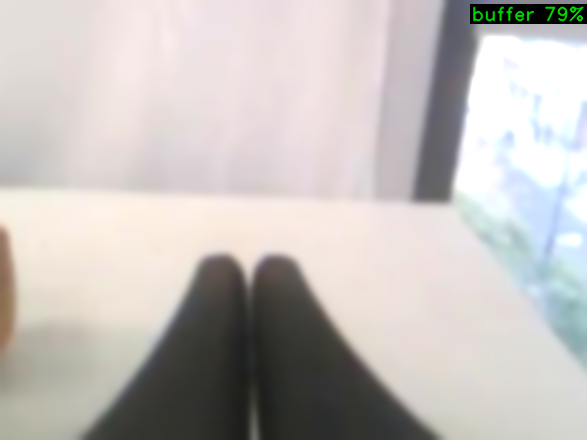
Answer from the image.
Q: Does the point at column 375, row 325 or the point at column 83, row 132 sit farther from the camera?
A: The point at column 83, row 132.
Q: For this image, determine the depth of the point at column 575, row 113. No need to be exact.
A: 111cm.
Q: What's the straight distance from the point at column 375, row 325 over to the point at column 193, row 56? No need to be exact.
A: 34cm.
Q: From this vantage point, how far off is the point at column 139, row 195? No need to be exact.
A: 84cm.
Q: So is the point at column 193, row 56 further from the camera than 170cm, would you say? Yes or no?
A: No.
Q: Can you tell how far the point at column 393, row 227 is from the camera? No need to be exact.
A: 84cm.
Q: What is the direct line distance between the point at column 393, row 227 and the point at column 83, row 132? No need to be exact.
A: 32cm.
